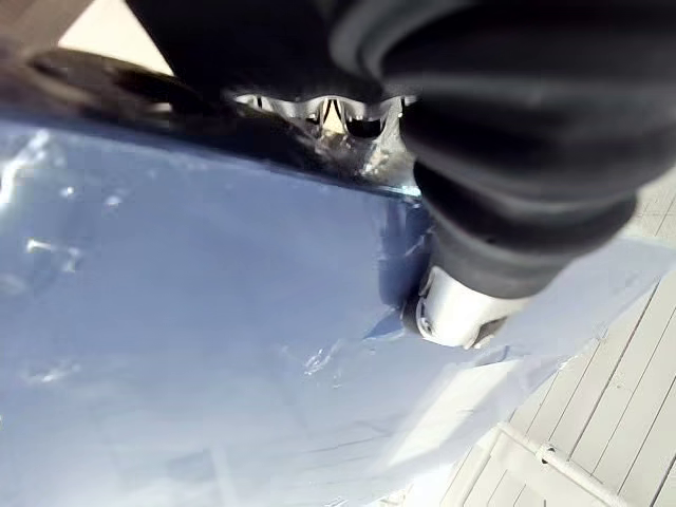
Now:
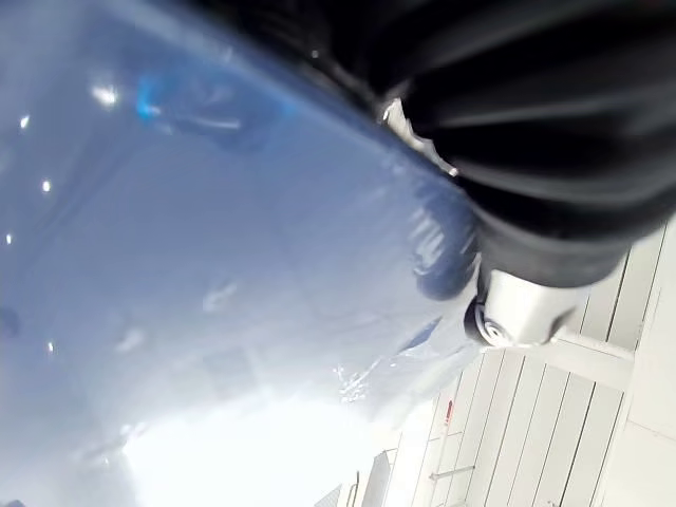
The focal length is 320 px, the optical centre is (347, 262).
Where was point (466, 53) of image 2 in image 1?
on the gripper
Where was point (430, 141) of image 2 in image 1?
on the gripper
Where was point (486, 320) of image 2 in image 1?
on the gripper
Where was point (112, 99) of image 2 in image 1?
out of view
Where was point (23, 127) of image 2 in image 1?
out of view
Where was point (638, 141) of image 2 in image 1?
on the gripper
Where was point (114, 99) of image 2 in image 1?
out of view
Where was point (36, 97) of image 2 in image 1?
out of view
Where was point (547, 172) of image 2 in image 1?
on the gripper
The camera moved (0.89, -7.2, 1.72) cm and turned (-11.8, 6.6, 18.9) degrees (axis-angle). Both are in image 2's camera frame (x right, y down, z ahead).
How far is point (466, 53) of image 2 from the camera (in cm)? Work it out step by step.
In image 1: it moves with the camera, so can't triangulate
Depth by eye ~ 4.8 cm
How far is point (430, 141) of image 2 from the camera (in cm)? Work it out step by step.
In image 1: it moves with the camera, so can't triangulate
Depth by eye ~ 6.4 cm
